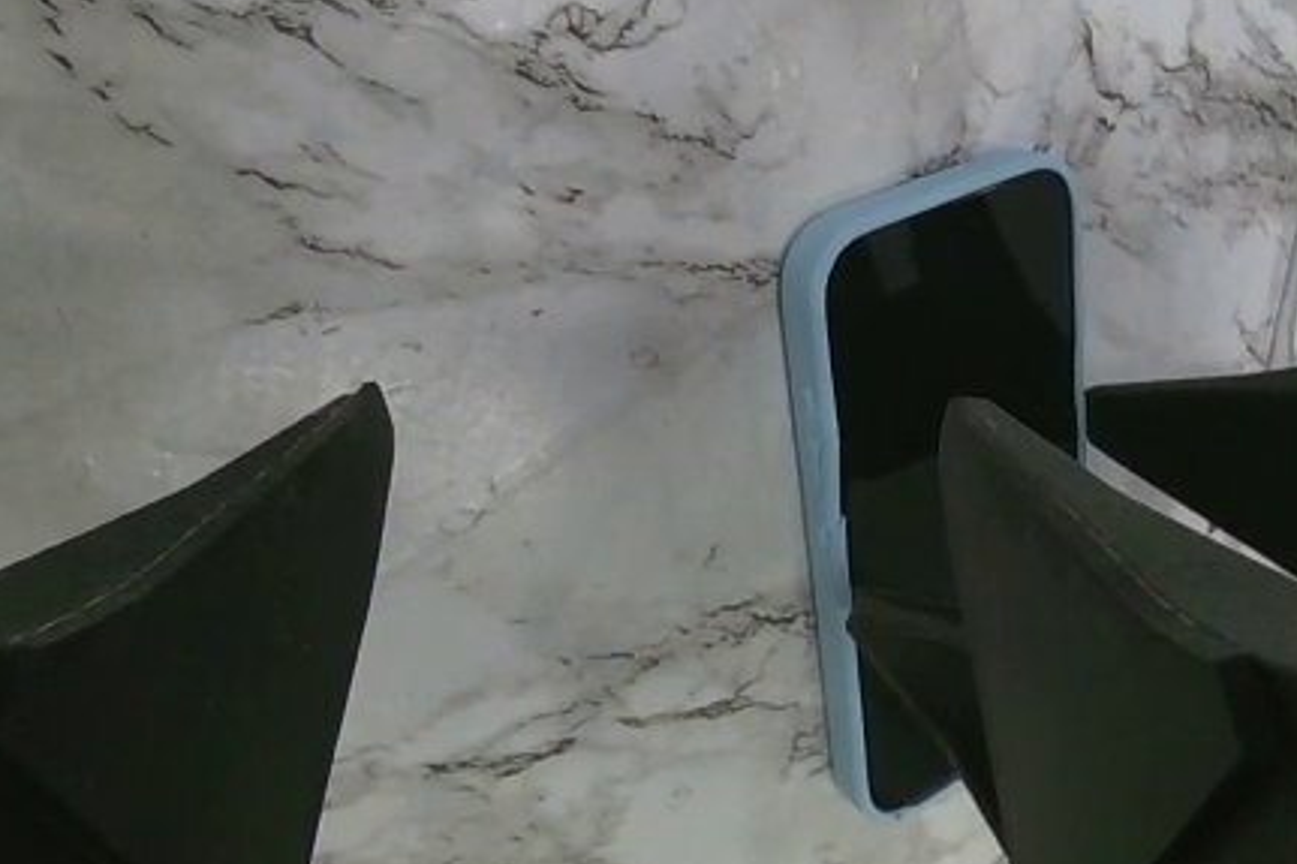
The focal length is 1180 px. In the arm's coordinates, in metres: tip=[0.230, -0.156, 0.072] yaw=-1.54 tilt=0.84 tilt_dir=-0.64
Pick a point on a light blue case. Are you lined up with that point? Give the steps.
Light blue case: at (832, 230)
Spot straight below the gripper: (472, 312)
Error right in the image: about 0.070 m
Error up in the image: about 0.007 m
Image right, in the arm's axes = (cos(yaw), sin(yaw)) = (cos(-1.54), sin(-1.54)) = (0.031, -1.000)
Image up, in the arm's axes = (-sin(yaw), cos(yaw)) = (1.000, 0.031)
Move = error right * image right + error up * image up = 0.070 * (0.031, -1.000) + 0.007 * (1.000, 0.031) = (0.009, -0.070) m
Goal = tip + move = (0.230, -0.156) + (0.009, -0.070) = (0.239, -0.226) m
Distance to move = sqrt(0.009^2 + (-0.070)^2) = 0.071 m
Lined up (within 0.02 m)? 0.071 >= 0.02, so no
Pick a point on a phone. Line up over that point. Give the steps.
Phone: at (931, 287)
Spot straight below the gripper: (472, 312)
Error right in the image: about 0.093 m
Error up in the image: about -0.008 m, ignoring height (the point only appears above the landing spot because of the viewpoint)
Image right, in the arm's axes = (cos(yaw), sin(yaw)) = (cos(-1.54), sin(-1.54)) = (0.031, -1.000)
Image up, in the arm's axes = (-sin(yaw), cos(yaw)) = (1.000, 0.031)
Move = error right * image right + error up * image up = 0.093 * (0.031, -1.000) + (-0.008) * (1.000, 0.031) = (-0.005, -0.093) m
Goal = tip + move = (0.230, -0.156) + (-0.005, -0.093) = (0.225, -0.249) m
Distance to move = sqrt((-0.005)^2 + (-0.093)^2) = 0.093 m
Lined up already (within 0.02 m)? 0.093 >= 0.02, so no
